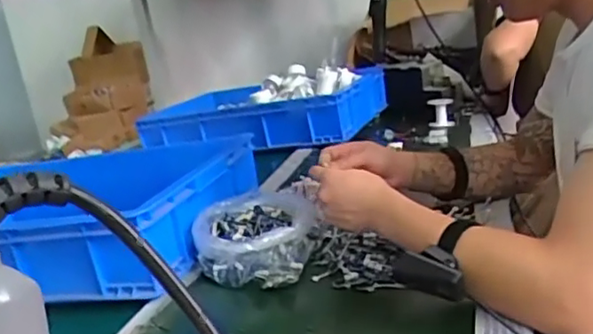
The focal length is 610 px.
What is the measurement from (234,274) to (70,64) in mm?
1820

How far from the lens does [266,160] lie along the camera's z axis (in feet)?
4.661

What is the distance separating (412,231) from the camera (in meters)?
0.727

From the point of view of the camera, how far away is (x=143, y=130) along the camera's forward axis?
65.48 inches

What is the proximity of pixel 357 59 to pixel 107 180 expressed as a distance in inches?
44.26

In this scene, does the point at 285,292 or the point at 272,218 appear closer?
the point at 285,292

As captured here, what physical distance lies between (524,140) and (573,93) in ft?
0.852

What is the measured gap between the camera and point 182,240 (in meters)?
0.831

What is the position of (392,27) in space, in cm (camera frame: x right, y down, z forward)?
(32.3, -46.8, 203.5)

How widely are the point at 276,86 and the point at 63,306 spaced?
0.963 meters

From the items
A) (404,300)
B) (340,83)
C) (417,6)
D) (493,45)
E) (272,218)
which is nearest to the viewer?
(404,300)

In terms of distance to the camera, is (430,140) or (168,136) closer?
(430,140)

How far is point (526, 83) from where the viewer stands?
1.530m

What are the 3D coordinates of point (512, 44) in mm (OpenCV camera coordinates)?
(489, -276, 1375)

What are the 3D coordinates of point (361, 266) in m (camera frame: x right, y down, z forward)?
(0.080, 0.123, 0.747)

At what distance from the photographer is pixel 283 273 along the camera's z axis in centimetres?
75.1

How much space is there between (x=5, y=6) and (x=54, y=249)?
195.0cm

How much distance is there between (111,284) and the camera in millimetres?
776

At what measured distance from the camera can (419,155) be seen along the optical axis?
87.8cm

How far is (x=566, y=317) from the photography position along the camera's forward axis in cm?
54.4

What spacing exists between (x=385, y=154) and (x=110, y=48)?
1.862m

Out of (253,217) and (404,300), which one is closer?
(404,300)

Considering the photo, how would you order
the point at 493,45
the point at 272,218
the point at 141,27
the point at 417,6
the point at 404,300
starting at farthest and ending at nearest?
1. the point at 141,27
2. the point at 417,6
3. the point at 493,45
4. the point at 272,218
5. the point at 404,300
